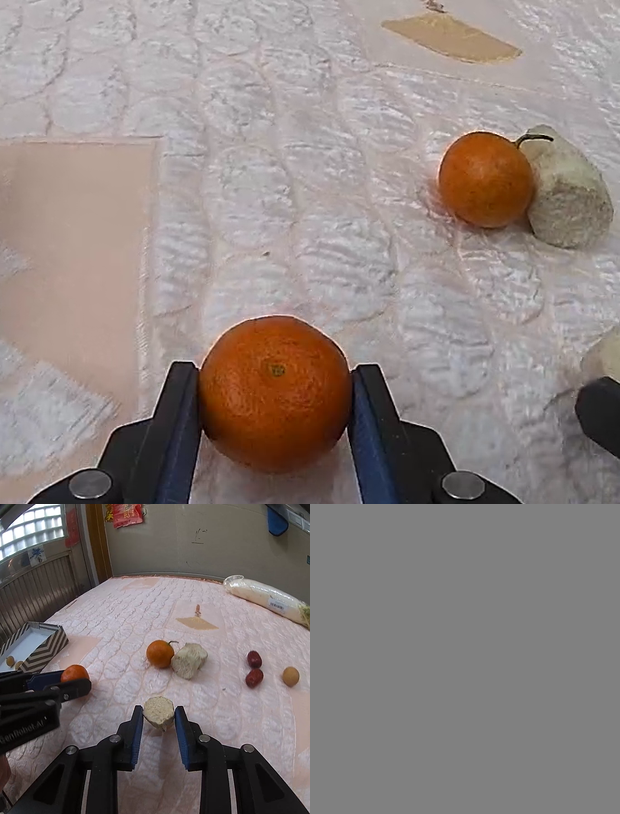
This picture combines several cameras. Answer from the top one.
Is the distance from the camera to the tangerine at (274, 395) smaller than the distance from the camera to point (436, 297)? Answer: Yep
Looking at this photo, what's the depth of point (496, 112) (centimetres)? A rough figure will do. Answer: Around 23 centimetres
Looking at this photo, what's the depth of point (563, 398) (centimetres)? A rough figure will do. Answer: Around 16 centimetres
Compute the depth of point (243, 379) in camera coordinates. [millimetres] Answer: Around 108 millimetres
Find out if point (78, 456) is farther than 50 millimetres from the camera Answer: Yep
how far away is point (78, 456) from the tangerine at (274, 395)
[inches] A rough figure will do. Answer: Around 2 inches
